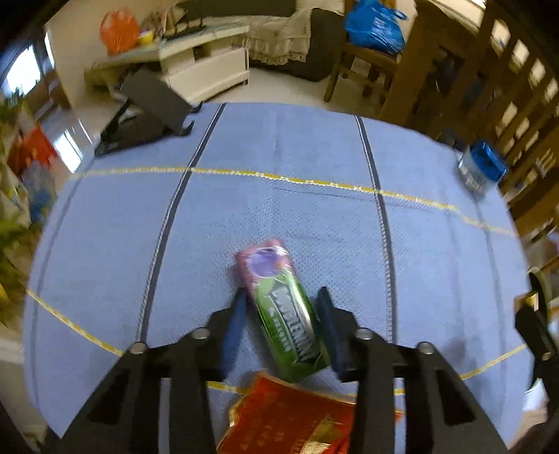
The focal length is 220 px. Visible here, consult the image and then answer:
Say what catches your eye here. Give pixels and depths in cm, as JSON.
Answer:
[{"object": "blue tablecloth", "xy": [280, 196], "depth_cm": 15.6}, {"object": "table", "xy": [431, 169], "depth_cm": 18.6}, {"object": "black folding stand", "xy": [147, 112], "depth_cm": 15.3}, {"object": "red foil wrapper", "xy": [290, 423], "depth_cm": 8.3}]

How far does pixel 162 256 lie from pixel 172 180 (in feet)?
0.23

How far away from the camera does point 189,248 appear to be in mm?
135

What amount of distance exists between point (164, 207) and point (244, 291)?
0.10 metres

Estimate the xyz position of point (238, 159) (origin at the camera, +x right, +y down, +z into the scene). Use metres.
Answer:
(-0.036, -0.070, 0.172)

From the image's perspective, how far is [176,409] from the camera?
0.135 feet

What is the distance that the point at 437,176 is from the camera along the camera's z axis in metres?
0.18

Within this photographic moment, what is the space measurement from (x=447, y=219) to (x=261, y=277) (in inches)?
7.05

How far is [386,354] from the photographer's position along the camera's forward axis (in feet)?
0.21

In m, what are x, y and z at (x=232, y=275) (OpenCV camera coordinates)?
(-0.030, 0.021, 0.129)

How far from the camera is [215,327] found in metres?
0.08

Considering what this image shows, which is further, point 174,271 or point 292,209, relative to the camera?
point 292,209

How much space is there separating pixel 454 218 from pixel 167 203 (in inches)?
10.27

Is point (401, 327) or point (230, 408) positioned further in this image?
point (401, 327)

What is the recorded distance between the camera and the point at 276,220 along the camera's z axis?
0.484 feet

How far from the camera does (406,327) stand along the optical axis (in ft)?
0.39

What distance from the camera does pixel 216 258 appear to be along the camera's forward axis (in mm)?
134

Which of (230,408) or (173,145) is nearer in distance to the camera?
(230,408)
